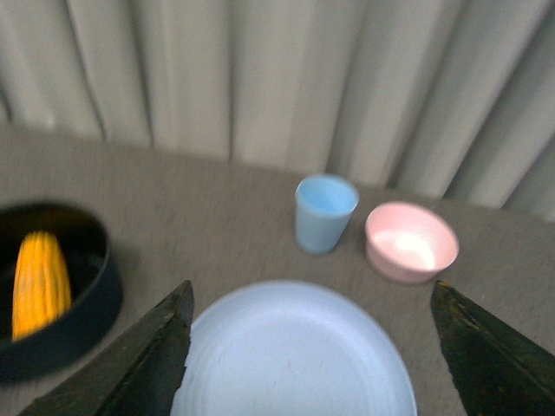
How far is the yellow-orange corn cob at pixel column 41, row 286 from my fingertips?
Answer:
Approximately 352 mm.
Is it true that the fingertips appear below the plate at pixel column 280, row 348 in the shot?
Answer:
No.
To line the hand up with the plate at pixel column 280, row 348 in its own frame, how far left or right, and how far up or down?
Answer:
6 mm left, 234 mm down.
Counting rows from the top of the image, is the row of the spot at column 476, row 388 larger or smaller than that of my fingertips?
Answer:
Larger.
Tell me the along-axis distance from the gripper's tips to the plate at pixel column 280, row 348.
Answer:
Approximately 164 mm.
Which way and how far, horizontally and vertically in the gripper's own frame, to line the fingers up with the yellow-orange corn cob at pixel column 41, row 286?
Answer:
248 mm left, 169 mm down.
